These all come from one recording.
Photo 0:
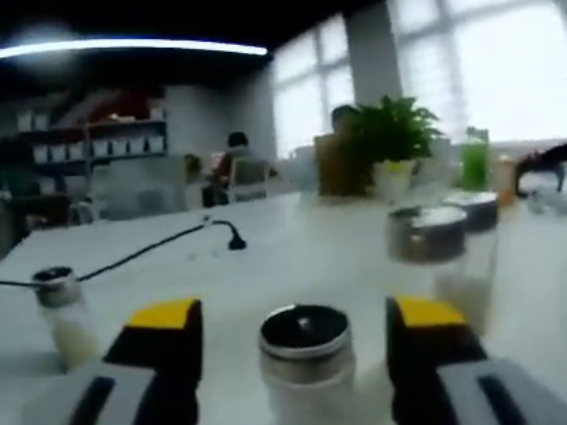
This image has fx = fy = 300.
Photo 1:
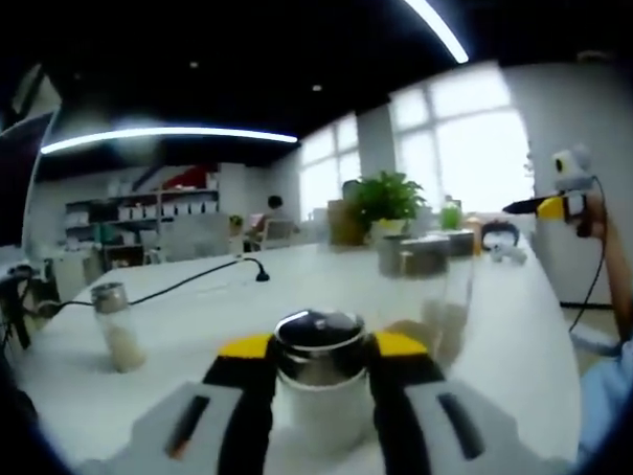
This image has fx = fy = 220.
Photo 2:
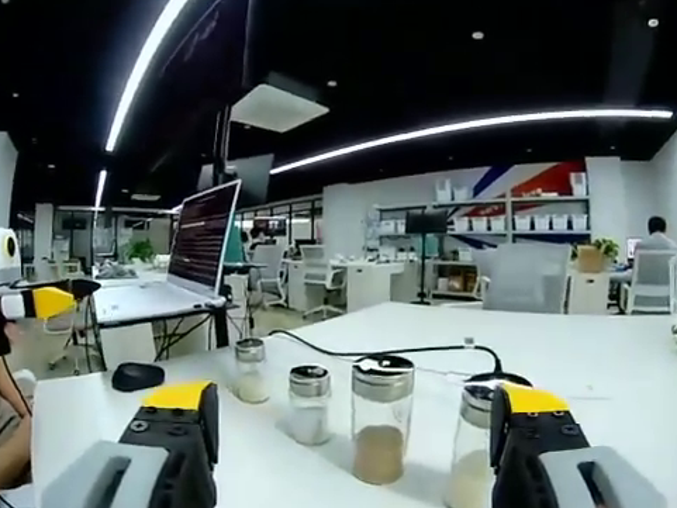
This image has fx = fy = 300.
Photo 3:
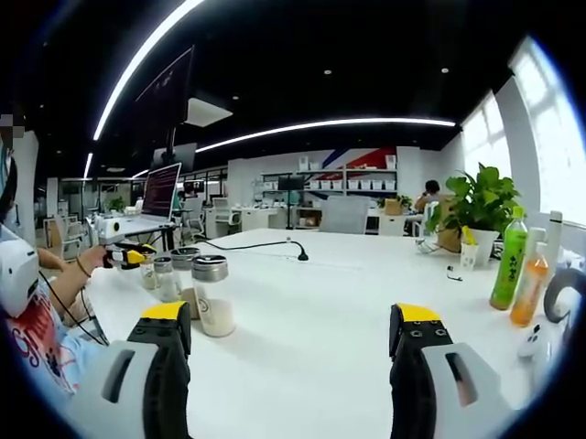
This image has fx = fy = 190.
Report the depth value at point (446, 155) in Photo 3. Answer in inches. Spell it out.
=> one hundred thirty-eight inches
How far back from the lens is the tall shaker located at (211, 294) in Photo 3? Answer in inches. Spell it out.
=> nine inches
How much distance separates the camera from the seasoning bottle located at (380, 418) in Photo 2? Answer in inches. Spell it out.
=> nine inches
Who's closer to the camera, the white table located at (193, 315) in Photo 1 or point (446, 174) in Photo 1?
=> the white table located at (193, 315) in Photo 1
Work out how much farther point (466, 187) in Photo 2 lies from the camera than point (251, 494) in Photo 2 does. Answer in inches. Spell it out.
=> one hundred eighty-one inches
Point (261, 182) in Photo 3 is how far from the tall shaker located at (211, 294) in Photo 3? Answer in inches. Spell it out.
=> two hundred nineteen inches
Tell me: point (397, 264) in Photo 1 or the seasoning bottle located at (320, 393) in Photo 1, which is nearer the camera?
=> the seasoning bottle located at (320, 393) in Photo 1
